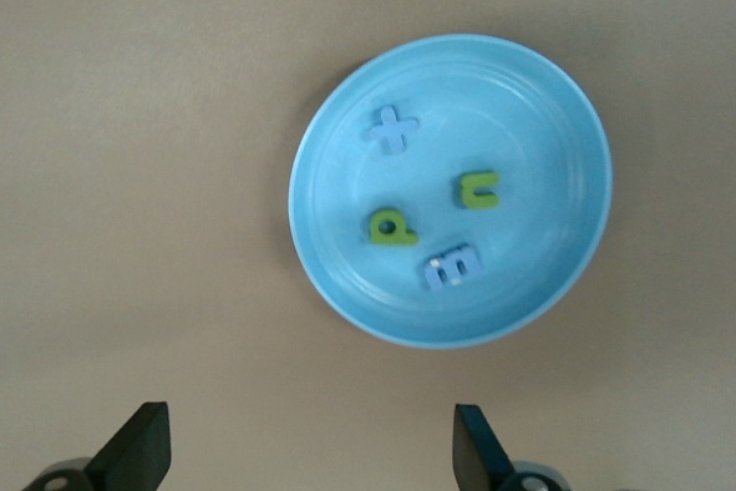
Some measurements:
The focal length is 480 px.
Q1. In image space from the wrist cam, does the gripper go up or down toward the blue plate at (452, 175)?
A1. Up in the wrist-cam view.

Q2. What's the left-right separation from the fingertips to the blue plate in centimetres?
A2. 8.3 cm to the right, approximately.

